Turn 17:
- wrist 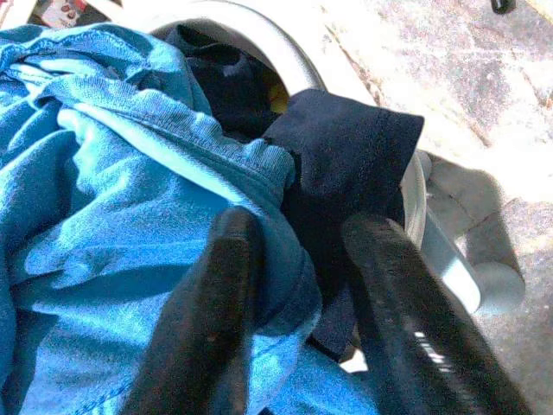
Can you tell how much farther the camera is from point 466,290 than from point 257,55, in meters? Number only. 0.177
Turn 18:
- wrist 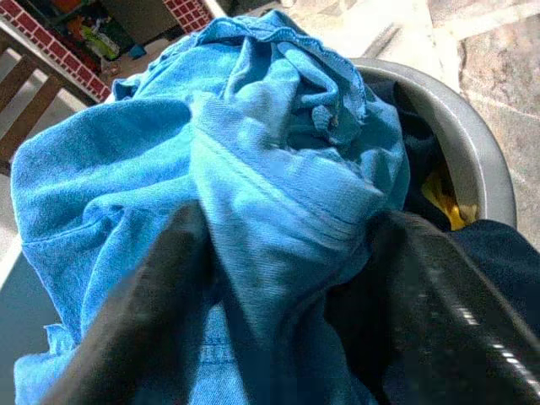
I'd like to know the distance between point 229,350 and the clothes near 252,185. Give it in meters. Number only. 0.043
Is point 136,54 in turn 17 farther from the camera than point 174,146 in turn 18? yes
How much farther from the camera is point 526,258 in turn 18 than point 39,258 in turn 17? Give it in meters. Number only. 0.028
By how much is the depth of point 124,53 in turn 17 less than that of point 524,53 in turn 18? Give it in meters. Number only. 0.682
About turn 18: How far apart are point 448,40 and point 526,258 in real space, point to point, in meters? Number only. 1.076
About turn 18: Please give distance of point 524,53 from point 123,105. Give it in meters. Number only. 1.076
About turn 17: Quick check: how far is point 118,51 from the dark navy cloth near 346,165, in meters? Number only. 0.135
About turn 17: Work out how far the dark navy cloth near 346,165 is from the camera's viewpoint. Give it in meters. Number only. 0.131
